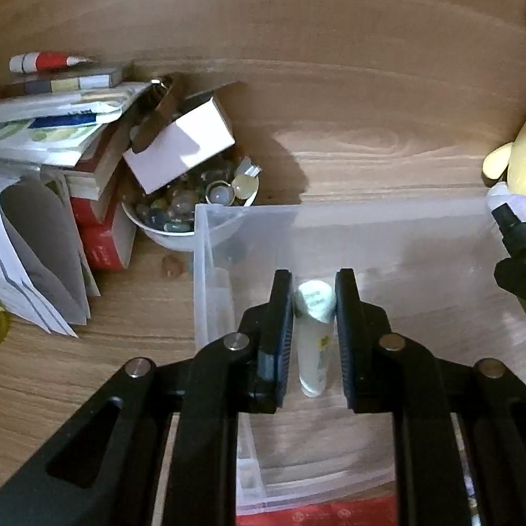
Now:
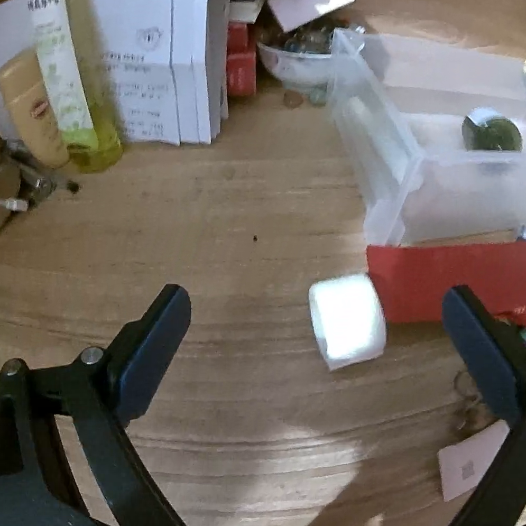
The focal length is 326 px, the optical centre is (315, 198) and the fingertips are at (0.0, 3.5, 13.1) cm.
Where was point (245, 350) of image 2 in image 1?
out of view
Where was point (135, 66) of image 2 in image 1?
out of view
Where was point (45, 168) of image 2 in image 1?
out of view
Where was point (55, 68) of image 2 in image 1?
out of view
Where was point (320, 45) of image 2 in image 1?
[186, 216]
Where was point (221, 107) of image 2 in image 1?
[88, 287]
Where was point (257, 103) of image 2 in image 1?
[132, 273]
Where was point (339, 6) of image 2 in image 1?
[214, 152]
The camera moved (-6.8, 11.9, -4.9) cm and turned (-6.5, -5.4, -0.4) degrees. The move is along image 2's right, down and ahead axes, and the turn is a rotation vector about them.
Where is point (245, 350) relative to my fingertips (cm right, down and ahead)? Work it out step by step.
Match in image 1: out of view, so can't triangulate
Estimated depth ≈ 14.4 cm
Right of the camera ≈ -3.4 cm
Down from the camera ≈ 7.4 cm
From the fingertips = (right, down, depth) - fingertips = (-3.4, 7.4, 14.4) - (0.0, 3.5, 13.1) = (-3.4, 3.9, 1.3) cm
Between the fingers? no
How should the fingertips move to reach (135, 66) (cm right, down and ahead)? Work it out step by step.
Match in image 1: out of view, so can't triangulate
Estimated depth ≈ 19.0 cm
Right of the camera ≈ -12.6 cm
Down from the camera ≈ -9.3 cm
From the fingertips = (right, down, depth) - fingertips = (-12.6, -9.3, 19.0) - (0.0, 3.5, 13.1) = (-12.6, -12.8, 5.9) cm
Between the fingers? no
